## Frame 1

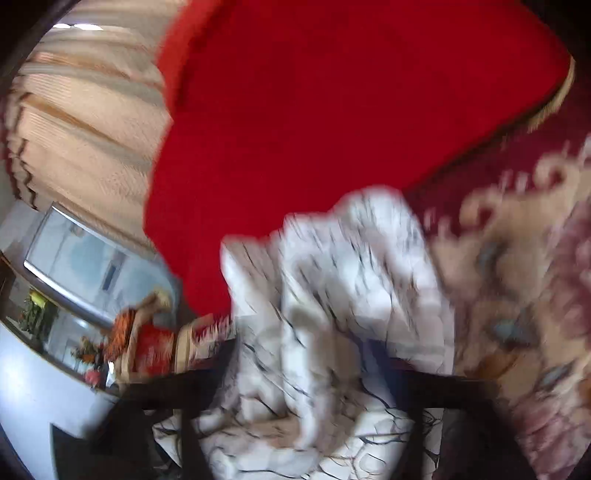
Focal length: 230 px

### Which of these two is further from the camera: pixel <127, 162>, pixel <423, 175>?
Pixel <127, 162>.

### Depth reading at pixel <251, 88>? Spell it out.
Thirty-four centimetres.

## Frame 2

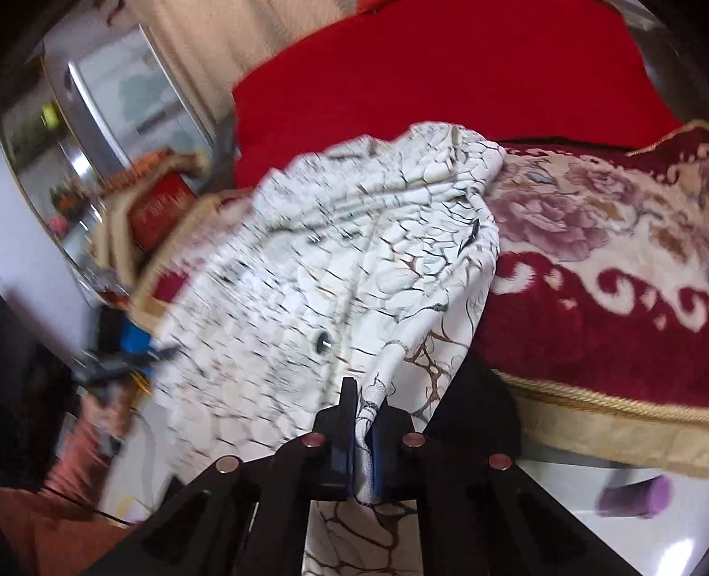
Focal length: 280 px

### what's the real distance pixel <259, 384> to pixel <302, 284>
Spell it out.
Eleven centimetres.

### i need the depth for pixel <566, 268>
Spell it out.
Twenty centimetres.

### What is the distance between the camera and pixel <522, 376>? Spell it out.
Eighteen centimetres.

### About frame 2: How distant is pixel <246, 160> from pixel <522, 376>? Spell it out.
One hundred three centimetres.

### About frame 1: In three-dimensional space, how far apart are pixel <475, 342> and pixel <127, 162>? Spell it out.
One hundred twenty-six centimetres.

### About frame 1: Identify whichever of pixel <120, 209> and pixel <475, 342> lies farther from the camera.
Pixel <120, 209>.

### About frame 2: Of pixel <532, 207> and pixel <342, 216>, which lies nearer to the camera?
Pixel <532, 207>.

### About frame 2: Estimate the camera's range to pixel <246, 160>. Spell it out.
Eighty-nine centimetres.

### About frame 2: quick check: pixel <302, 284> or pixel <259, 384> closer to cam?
Pixel <259, 384>.

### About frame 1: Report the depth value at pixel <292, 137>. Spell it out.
Thirty-six centimetres.

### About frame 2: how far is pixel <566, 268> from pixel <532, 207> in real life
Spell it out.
Eleven centimetres.

